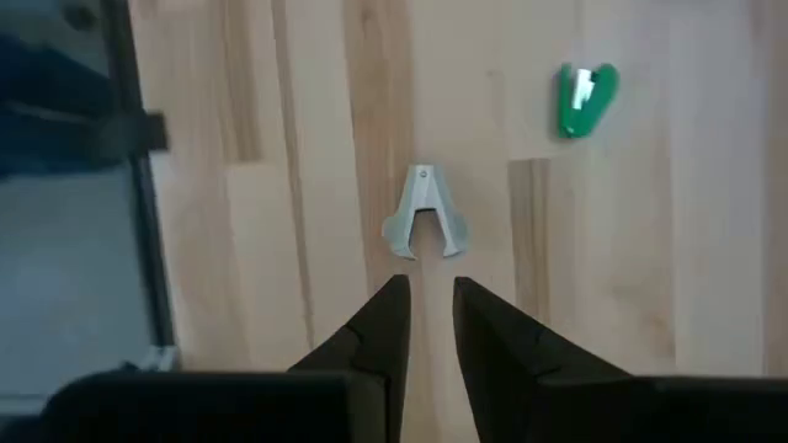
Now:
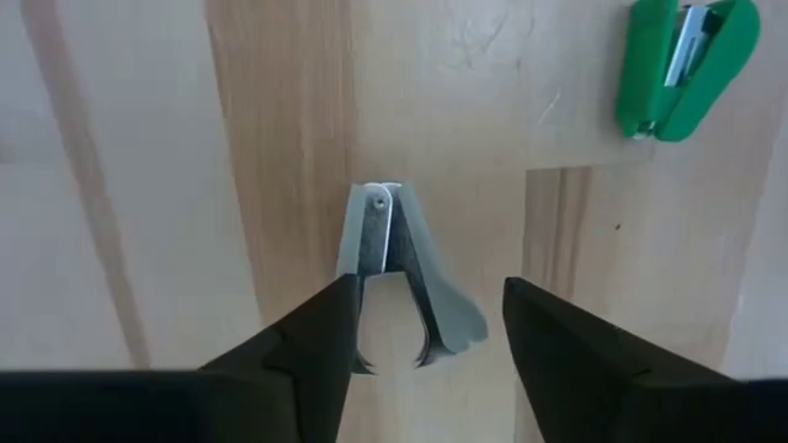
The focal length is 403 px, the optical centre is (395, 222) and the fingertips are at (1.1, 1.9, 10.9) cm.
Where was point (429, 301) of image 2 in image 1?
[444, 223]
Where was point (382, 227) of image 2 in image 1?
[423, 185]
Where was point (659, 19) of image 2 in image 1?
[564, 76]
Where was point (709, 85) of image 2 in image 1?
[594, 107]
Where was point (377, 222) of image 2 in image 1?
[421, 183]
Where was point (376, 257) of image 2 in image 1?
[419, 201]
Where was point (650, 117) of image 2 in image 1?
[565, 124]
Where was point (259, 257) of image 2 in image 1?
[364, 205]
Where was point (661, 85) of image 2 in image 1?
[570, 108]
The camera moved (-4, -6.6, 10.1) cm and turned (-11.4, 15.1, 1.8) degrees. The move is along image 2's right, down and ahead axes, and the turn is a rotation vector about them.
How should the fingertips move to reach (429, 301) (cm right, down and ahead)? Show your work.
Match in image 1: (444, 223)
Lens distortion: small
Without the rotation = (444, 223) rotated by (11.4, -15.1, -1.8) degrees = (335, 141)
Parallax in y = 141 - 301 = -160 px
Pixels from centre = 141 - 222 = -81 px
Depth = (focal length * move down - pixels from centre * move ahead) / parallax = (403 * (-6.6) - (-81) * 10.1) / (-160) = (-2659.8 - (-818.1)) / (-160) = -1841.7 / (-160) = 11.5 cm
Right of the camera = (x - centre x) * depth / focal length = (429 - 395) * 11.5 / 403 = 1.0 cm
Down from the camera = (y - centre y) * depth / focal length = (301 - 222) * 11.5 / 403 = 2.3 cm
From the fingertips = (right, down, depth) - fingertips = (1.0, 2.3, 11.5) - (1.1, 1.9, 10.9) = (-0.1, 0.4, 0.6) cm
Is that point where the fingertips would close? yes
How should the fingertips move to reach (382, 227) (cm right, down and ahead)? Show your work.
Match in image 1: (423, 185)
Lens distortion: small
Without the rotation = (423, 185) rotated by (11.4, -15.1, -1.8) degrees = (312, 100)
Parallax in y = 100 - 227 = -127 px
Pixels from centre = 100 - 222 = -122 px
Depth = (focal length * move down - pixels from centre * move ahead) / parallax = (403 * (-6.6) - (-122) * 10.1) / (-127) = (-2659.8 - (-1232.2)) / (-127) = -1427.6 / (-127) = 11.2 cm
Right of the camera = (x - centre x) * depth / focal length = (382 - 395) * 11.2 / 403 = -0.4 cm
Down from the camera = (y - centre y) * depth / focal length = (227 - 222) * 11.2 / 403 = 0.1 cm
From the fingertips = (right, down, depth) - fingertips = (-0.4, 0.1, 11.2) - (1.1, 1.9, 10.9) = (-1.5, -1.8, 0.3) cm
Is that point where the fingertips would close? maybe
